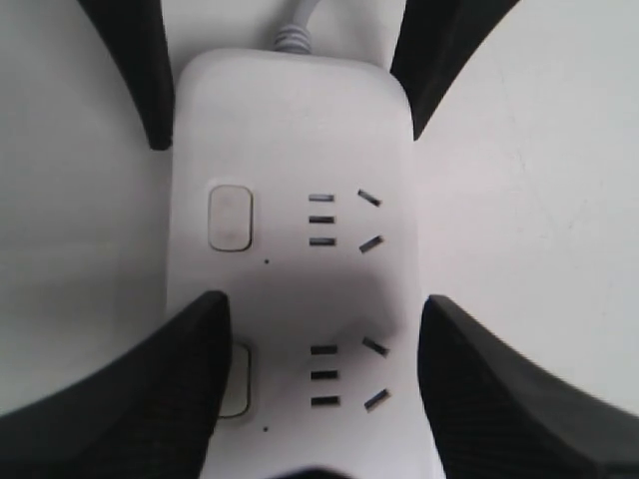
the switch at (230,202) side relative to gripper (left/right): Left
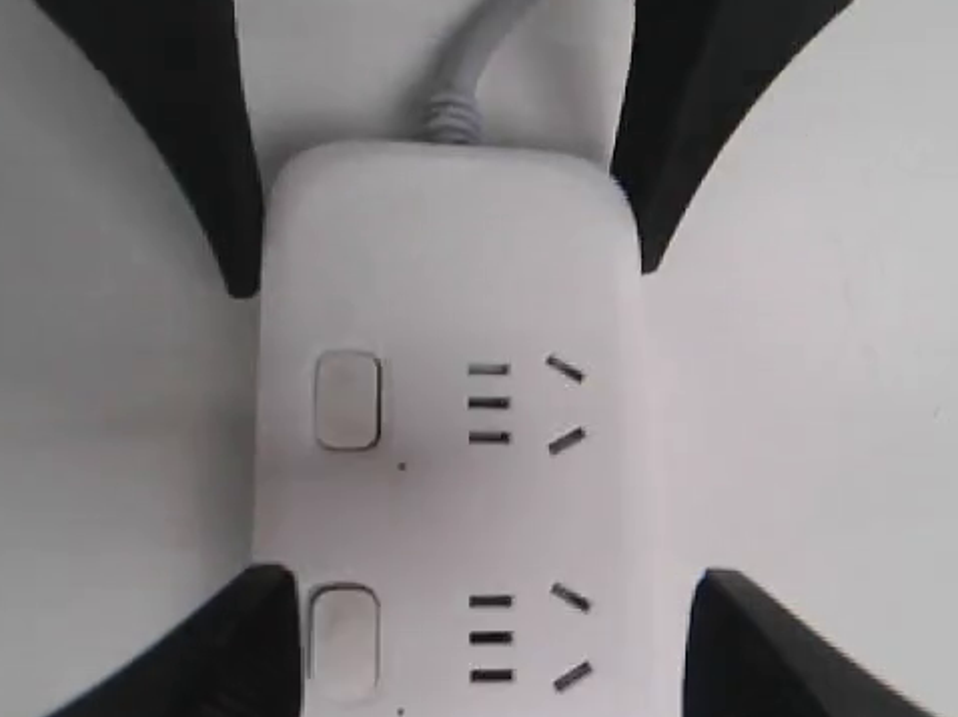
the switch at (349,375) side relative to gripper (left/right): Left
